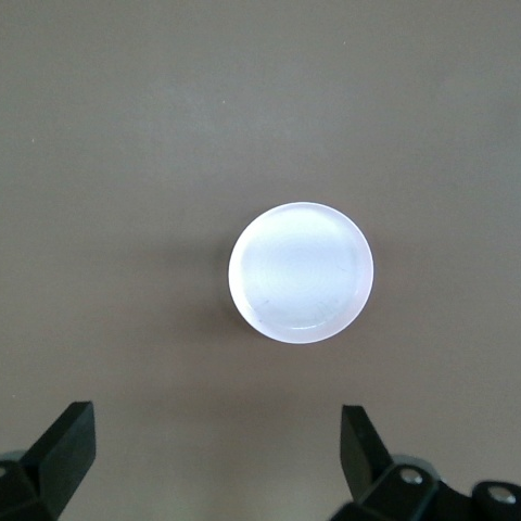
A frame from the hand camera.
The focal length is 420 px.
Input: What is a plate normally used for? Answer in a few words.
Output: Serving or holding food
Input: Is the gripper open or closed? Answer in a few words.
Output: It is open
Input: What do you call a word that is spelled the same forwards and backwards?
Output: A word that reads the same in both directions is called a palindrome.
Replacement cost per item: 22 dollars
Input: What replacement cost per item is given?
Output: The replacement cost given is 22 dollars per item.
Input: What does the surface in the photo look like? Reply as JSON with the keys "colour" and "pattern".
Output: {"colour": "greyish brown", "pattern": "plain"}
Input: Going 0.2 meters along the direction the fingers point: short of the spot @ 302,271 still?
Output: Yes
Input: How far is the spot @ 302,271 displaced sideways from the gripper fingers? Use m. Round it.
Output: 0.08 meters right
